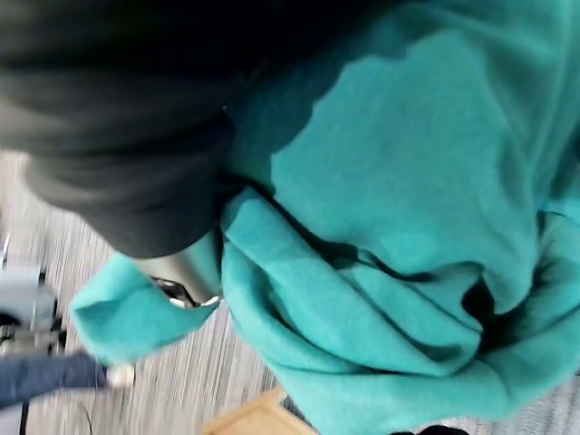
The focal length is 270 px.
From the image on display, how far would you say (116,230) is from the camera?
0.072m

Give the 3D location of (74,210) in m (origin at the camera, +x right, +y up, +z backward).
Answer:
(-0.051, 0.004, -0.066)

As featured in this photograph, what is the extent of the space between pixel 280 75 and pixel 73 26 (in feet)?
0.172

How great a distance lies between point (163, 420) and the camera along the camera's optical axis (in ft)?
3.569

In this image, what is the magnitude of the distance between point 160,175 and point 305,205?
0.036 m

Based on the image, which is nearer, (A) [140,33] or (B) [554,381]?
(A) [140,33]

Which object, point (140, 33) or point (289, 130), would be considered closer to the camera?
point (140, 33)

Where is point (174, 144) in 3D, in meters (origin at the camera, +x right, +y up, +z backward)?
(-0.025, 0.019, -0.062)

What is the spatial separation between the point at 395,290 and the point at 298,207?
0.034 metres

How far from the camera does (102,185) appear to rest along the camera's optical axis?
0.061m

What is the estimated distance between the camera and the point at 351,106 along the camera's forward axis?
0.085 m

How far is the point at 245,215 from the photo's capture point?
0.250 feet

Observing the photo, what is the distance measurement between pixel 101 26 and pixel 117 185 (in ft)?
0.098

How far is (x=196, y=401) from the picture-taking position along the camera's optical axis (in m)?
1.006

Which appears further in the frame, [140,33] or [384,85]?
[384,85]

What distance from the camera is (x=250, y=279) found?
3.15 inches

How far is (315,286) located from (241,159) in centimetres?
4.0

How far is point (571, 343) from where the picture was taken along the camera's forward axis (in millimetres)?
78

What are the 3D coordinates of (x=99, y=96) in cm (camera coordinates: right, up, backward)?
(-3.4, 2.4, -5.0)

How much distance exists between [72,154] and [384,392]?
0.093 m

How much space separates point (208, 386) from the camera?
3.218 ft
